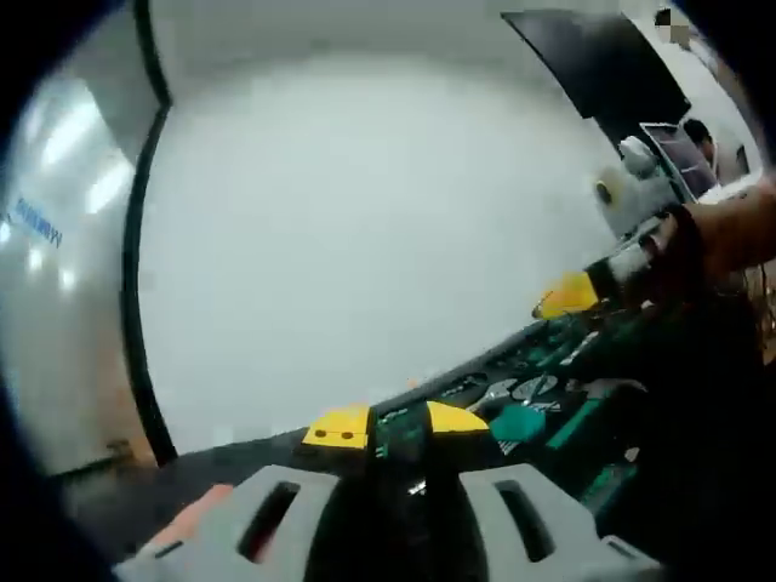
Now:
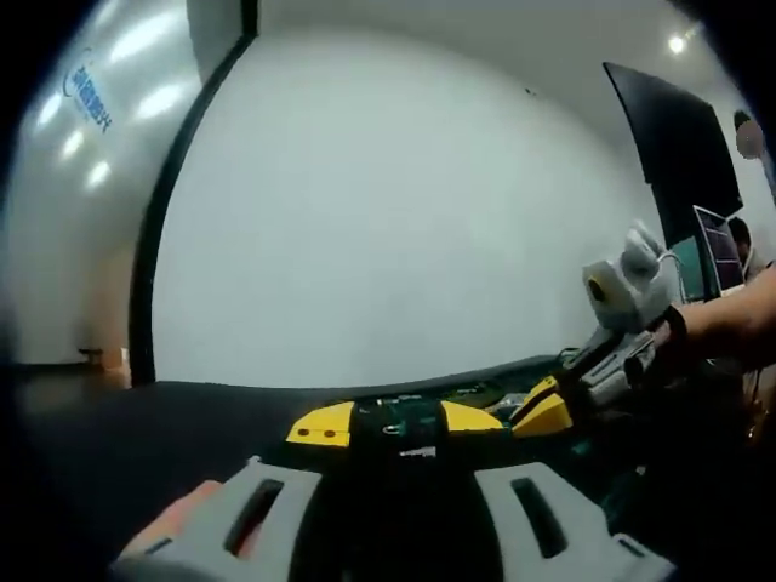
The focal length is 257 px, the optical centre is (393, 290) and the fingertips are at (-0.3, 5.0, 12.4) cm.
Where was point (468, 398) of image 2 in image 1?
[454, 397]
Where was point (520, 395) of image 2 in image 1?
[506, 383]
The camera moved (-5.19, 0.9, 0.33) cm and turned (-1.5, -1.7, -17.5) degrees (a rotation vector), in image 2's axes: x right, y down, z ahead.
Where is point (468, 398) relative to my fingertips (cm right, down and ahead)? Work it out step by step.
Match in image 1: (454, 397)
Lens distortion: too large to triangulate
Estimated depth ≈ 31.9 cm
Right of the camera ≈ 10.3 cm
Down from the camera ≈ 14.7 cm
Offset = (right, down, depth) - fingertips = (10.3, 14.7, 31.9) - (-0.3, 5.0, 12.4) = (10.6, 9.7, 19.5) cm
Between the fingers? no
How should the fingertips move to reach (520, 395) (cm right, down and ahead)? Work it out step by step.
Match in image 1: (506, 383)
Lens distortion: too large to triangulate
Estimated depth ≈ 29.1 cm
Right of the camera ≈ 17.0 cm
Down from the camera ≈ 14.0 cm
Offset = (right, down, depth) - fingertips = (17.0, 14.0, 29.1) - (-0.3, 5.0, 12.4) = (17.3, 9.0, 16.7) cm
Between the fingers? no
